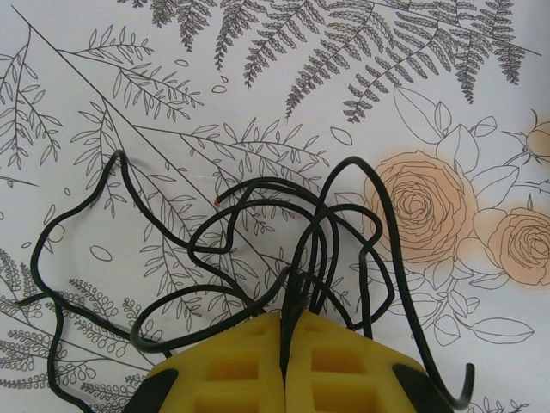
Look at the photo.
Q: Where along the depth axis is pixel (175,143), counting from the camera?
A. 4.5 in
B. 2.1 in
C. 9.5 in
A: A
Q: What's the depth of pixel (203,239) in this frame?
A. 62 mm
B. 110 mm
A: B
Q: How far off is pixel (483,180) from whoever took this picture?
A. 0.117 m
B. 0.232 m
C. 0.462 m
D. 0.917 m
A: A
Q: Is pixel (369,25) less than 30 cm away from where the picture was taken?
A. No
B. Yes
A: B
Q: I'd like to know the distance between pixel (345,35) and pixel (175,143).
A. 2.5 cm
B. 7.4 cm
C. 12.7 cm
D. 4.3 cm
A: B
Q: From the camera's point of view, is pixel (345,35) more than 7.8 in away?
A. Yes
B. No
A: B
